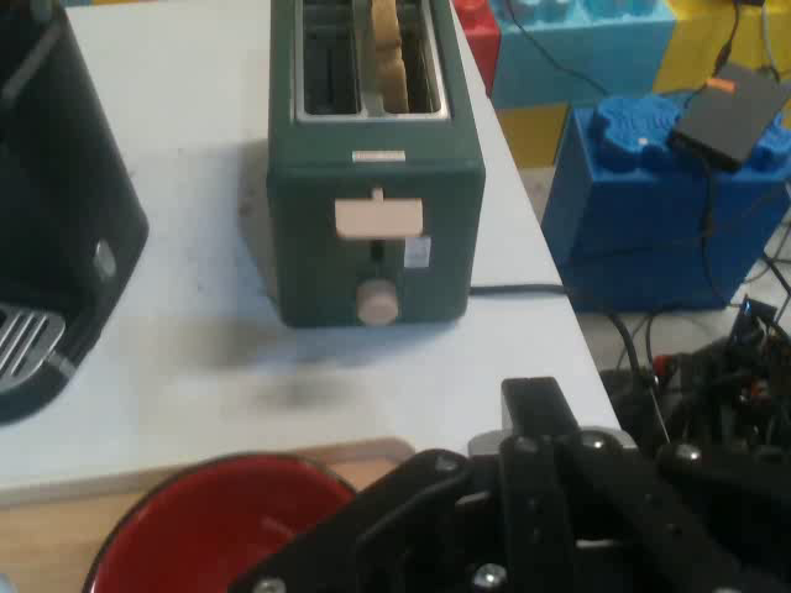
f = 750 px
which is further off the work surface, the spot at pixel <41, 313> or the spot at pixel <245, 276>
The spot at pixel <41, 313>

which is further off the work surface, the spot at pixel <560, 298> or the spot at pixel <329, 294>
The spot at pixel <329, 294>

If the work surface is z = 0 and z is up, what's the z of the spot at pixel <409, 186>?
0.151 m

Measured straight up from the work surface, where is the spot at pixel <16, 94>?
0.189 m

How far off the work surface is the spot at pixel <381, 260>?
0.083 m

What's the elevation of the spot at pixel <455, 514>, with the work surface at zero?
0.327 m

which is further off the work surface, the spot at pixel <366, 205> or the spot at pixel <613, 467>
The spot at pixel <613, 467>

